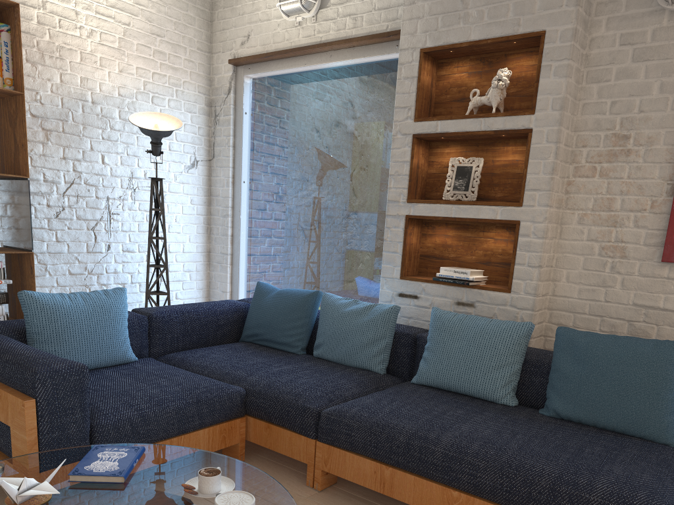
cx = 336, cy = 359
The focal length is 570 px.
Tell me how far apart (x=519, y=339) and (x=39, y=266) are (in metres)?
2.96

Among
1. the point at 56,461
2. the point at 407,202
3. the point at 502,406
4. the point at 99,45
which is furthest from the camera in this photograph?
the point at 99,45

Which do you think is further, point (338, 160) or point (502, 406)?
point (338, 160)

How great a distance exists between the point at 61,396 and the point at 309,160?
264 centimetres

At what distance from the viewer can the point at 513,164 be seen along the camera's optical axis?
10.1 ft

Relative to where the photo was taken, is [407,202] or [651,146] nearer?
[651,146]

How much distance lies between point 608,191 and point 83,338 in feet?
8.66

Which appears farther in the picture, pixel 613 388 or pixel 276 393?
pixel 276 393

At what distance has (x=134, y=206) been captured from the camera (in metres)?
4.09

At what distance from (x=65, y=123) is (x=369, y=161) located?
1.94 meters

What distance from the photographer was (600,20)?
2.73 m

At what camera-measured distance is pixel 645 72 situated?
104 inches

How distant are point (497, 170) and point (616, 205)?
0.65 metres

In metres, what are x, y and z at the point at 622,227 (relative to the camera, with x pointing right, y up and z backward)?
(1.39, 0.64, -2.80)

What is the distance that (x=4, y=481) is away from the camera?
1.47 meters

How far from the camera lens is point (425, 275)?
11.5 ft

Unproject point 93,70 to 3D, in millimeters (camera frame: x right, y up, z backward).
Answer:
(-1566, 1856, -3686)

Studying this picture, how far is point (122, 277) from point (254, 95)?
1.67m

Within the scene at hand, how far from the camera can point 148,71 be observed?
398 centimetres

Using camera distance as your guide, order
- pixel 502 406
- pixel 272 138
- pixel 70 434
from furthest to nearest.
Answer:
pixel 272 138
pixel 502 406
pixel 70 434

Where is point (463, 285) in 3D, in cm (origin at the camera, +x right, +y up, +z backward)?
(70, 41, -317)

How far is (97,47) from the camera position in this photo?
368 centimetres

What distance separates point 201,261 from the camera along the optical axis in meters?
4.65
